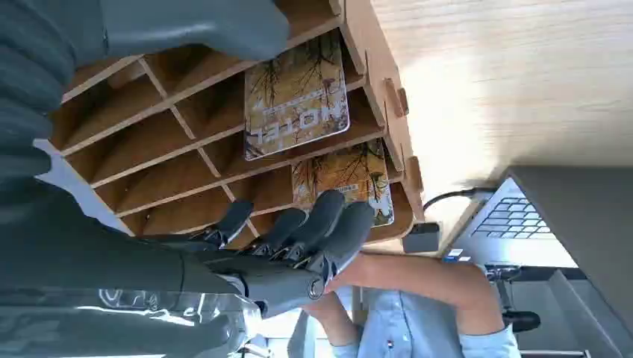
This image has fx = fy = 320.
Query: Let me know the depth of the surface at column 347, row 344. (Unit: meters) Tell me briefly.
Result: The camera is separated from the surface at column 347, row 344 by 0.689 m.
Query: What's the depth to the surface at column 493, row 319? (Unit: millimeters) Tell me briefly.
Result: The z-distance from the camera to the surface at column 493, row 319 is 537 mm.
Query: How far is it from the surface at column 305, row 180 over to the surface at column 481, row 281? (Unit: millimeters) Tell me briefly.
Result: Straight-line distance, the surface at column 305, row 180 to the surface at column 481, row 281: 449 mm.
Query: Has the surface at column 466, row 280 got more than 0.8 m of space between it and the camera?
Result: no
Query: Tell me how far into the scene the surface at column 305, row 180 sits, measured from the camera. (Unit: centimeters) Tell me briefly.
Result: In this image, the depth of the surface at column 305, row 180 is roughly 22.1 cm.
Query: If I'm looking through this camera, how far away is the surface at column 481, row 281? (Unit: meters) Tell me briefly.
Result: In this image, the depth of the surface at column 481, row 281 is roughly 0.530 m.
